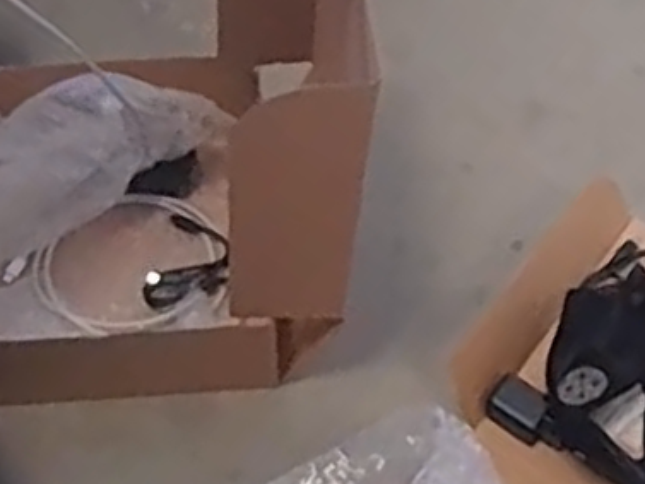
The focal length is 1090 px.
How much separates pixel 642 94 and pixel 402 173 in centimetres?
25.5

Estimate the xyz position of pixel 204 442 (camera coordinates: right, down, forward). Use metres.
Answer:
(-0.086, 0.145, 0.811)

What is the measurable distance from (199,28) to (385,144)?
21.8cm

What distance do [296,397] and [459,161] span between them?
0.27 metres

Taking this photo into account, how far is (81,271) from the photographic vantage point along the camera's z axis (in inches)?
35.03

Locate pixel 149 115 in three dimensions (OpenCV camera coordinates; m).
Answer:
(-0.140, -0.103, 0.874)

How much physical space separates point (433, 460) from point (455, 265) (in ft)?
0.91

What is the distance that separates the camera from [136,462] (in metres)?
0.81

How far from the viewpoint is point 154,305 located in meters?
0.87

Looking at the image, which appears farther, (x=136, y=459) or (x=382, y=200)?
(x=382, y=200)

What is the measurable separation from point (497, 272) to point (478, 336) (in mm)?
101

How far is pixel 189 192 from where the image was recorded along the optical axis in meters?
0.94

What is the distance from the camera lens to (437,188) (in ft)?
3.11

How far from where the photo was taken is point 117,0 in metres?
1.07

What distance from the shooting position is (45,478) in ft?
2.65

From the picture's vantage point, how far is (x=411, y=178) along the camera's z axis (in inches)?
37.50

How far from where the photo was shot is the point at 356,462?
2.274 feet

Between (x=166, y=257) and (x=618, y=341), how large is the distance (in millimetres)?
366

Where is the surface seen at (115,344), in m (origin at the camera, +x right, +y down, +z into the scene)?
(-0.149, 0.073, 0.792)
